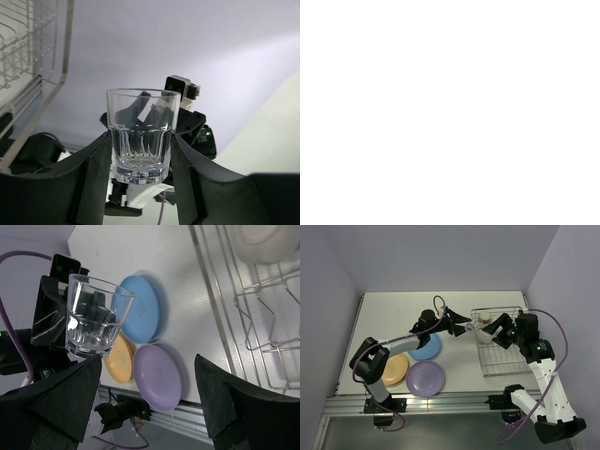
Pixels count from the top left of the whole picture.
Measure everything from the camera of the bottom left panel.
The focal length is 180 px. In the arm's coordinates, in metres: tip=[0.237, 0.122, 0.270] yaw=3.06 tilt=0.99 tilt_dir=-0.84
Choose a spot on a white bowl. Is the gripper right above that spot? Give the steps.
White bowl: at (262, 241)
Going straight down, the gripper lands at: (264, 321)
Error right in the image ≈ 0.005 m
Error up in the image ≈ 0.115 m
Image right, in the arm's axes = (cos(yaw), sin(yaw)) = (cos(3.06), sin(3.06)) = (-0.997, 0.082)
Image up, in the arm's axes = (-sin(yaw), cos(yaw)) = (-0.082, -0.997)
Move = error right × image right + error up × image up = 0.005 × (-0.997, 0.082) + 0.115 × (-0.082, -0.997) = (-0.014, -0.114) m
New position = tip + move = (0.237, 0.122) + (-0.014, -0.114) = (0.223, 0.008) m
Distance to move = √((-0.014)² + (-0.114)²) = 0.115 m
Lined up (within 0.02 m)? 0.115 ≥ 0.02, so no
